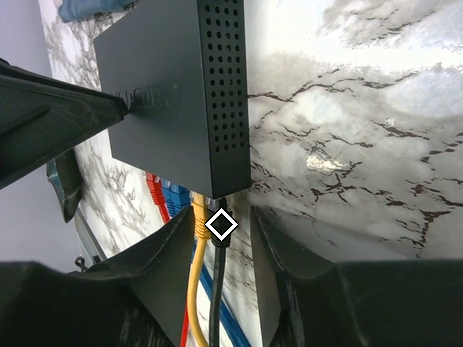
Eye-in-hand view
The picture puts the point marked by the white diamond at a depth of 15.3 cm.
